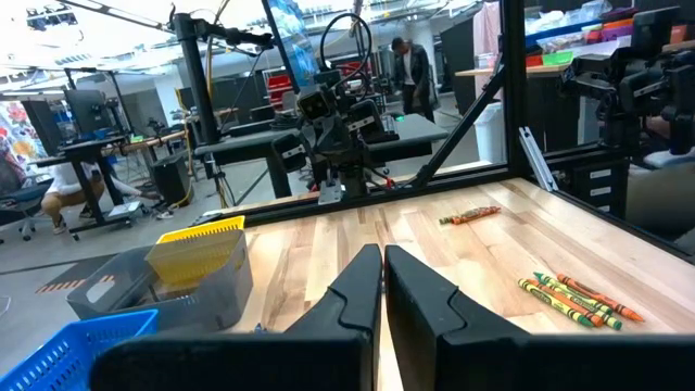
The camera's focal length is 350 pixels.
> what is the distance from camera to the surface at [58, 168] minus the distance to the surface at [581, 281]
around 3.39 m
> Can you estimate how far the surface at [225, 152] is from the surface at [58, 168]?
around 3.87 m
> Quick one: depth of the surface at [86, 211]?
around 4.03 m
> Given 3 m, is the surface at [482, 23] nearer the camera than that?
no
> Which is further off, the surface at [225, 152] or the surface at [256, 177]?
the surface at [256, 177]
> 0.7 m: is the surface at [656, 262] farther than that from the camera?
no
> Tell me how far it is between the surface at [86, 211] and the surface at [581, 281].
around 4.93 m
